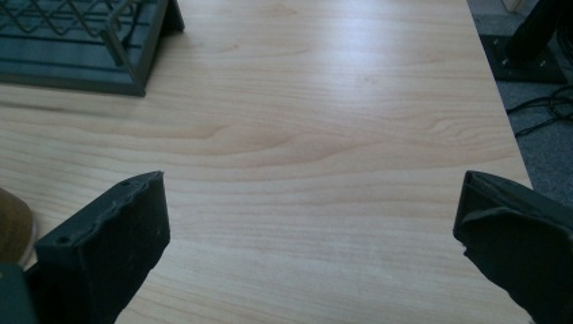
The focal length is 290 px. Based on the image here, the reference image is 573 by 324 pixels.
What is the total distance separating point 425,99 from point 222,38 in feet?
0.613

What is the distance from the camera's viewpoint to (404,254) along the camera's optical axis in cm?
15.7

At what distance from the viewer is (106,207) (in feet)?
0.215

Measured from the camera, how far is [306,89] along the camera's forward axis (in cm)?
23.1

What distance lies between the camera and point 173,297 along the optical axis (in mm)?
149

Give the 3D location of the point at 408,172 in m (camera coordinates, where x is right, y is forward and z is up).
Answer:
(0.078, 0.186, -0.007)

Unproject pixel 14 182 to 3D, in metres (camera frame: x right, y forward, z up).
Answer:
(-0.180, 0.193, -0.014)

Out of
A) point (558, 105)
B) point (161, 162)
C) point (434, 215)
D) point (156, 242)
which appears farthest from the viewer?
point (558, 105)

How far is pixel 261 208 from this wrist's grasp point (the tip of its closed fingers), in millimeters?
71

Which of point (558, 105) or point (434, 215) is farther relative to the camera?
point (558, 105)

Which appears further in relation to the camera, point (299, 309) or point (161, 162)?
point (161, 162)

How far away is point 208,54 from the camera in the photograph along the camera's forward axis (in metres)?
0.262

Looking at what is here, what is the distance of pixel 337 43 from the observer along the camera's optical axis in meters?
0.264

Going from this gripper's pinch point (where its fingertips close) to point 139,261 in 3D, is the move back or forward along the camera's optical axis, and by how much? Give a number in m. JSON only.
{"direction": "back", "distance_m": 0.040}

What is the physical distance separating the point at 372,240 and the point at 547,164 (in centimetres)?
124.9

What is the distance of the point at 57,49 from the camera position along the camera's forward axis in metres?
0.240

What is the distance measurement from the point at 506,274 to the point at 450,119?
16.4 cm

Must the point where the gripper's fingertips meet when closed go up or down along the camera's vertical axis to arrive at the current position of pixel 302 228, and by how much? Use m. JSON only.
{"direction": "down", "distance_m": 0.032}

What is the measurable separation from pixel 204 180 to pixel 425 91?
0.177 meters

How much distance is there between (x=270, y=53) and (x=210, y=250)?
0.177 meters

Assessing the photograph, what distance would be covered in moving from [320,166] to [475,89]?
0.460 ft

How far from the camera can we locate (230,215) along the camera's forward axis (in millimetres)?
174

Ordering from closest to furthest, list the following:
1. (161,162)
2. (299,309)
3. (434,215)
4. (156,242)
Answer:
(156,242), (299,309), (434,215), (161,162)

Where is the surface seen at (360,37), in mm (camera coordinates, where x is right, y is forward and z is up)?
(68, 268, 114)

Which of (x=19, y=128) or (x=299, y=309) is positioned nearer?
(x=299, y=309)

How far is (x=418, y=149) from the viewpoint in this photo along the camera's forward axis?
19.5 centimetres

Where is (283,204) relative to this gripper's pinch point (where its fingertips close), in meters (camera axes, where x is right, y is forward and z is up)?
(-0.011, 0.064, -0.019)
